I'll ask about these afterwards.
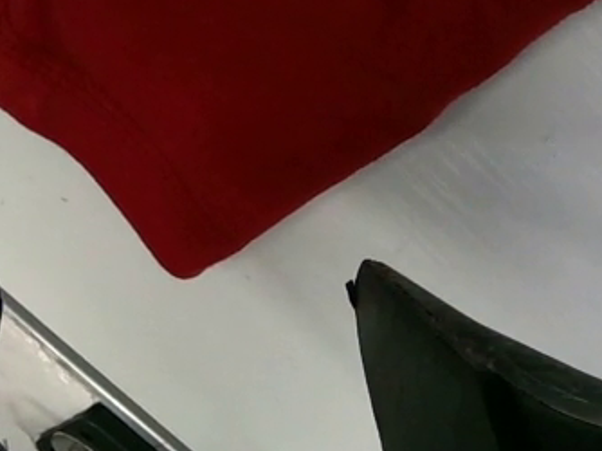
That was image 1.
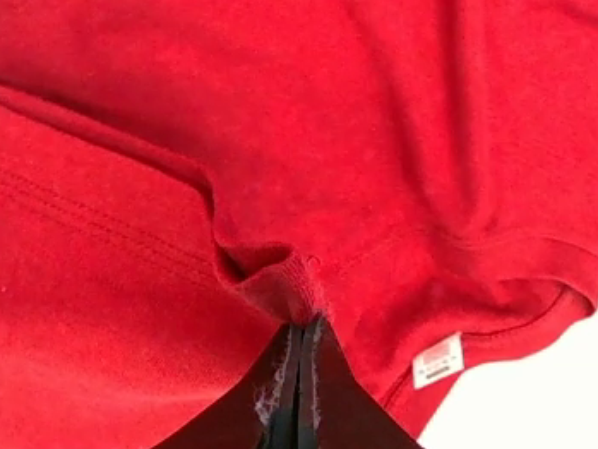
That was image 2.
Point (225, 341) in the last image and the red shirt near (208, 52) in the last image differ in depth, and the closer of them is point (225, 341) in the last image.
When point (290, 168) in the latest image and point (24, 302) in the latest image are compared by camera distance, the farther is point (290, 168) in the latest image.
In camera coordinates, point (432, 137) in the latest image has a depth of 0.261 m.
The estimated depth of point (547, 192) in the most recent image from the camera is 0.291 m.
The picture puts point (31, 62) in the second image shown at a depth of 0.224 m.
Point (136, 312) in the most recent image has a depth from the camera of 0.190 m.
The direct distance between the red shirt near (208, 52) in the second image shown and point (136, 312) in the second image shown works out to 0.096 m.
